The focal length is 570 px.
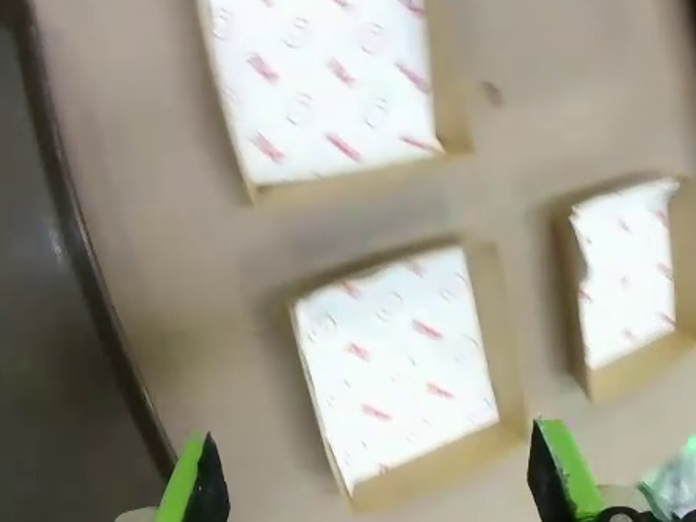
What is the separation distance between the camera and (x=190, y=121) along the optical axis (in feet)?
0.955

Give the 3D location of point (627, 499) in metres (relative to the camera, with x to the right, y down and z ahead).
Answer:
(0.054, 0.047, 0.094)

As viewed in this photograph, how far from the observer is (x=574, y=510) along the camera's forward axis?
96 millimetres

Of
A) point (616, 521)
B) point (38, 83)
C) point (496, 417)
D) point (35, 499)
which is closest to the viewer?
point (616, 521)

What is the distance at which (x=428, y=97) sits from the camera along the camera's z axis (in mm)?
328

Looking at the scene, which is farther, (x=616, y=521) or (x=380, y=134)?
(x=380, y=134)

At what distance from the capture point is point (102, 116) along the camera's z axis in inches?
10.88

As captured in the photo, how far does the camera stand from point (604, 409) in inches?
16.27

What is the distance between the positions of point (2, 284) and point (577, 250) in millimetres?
343

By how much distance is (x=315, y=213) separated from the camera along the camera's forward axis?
0.320 meters

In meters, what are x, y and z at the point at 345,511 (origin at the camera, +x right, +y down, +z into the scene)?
(-0.003, 0.167, 0.355)

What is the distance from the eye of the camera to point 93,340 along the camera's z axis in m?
0.288

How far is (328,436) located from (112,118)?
0.223 metres

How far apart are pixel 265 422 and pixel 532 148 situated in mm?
244

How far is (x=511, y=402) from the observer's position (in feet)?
1.188

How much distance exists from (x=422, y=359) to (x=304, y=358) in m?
0.085

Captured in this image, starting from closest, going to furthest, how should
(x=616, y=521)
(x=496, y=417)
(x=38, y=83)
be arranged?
(x=616, y=521) < (x=38, y=83) < (x=496, y=417)

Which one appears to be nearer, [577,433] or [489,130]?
[489,130]

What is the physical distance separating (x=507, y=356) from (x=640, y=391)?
6.57 inches

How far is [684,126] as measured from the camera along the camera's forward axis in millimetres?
399

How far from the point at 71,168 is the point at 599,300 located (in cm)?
36.2

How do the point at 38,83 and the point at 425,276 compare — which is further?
the point at 425,276

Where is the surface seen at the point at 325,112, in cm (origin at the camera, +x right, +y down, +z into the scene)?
(-1.3, -8.3, 31.1)
